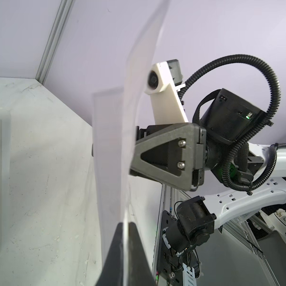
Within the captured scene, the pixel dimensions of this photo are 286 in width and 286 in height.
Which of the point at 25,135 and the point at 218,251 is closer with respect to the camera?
the point at 25,135

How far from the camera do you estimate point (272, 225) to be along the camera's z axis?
3.677ft

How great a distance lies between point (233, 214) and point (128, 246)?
0.423 m

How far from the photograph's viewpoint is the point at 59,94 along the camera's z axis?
743 millimetres

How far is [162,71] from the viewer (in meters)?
0.190

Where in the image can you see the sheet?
(118, 148)

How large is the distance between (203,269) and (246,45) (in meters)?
0.675

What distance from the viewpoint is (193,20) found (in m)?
0.568

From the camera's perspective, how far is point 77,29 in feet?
2.107

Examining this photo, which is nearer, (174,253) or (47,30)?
(174,253)

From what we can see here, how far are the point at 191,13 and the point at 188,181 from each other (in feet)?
2.009

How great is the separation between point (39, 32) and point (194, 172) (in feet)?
2.481

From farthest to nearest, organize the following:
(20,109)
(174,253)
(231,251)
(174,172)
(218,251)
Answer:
1. (231,251)
2. (218,251)
3. (20,109)
4. (174,253)
5. (174,172)

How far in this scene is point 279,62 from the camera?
0.566 m

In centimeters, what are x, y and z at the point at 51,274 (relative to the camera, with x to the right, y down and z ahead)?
(-14.7, 19.9, 24.7)

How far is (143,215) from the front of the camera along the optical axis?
488mm

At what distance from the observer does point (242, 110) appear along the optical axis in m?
0.210

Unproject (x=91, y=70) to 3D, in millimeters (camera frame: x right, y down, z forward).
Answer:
(-230, -298, 682)
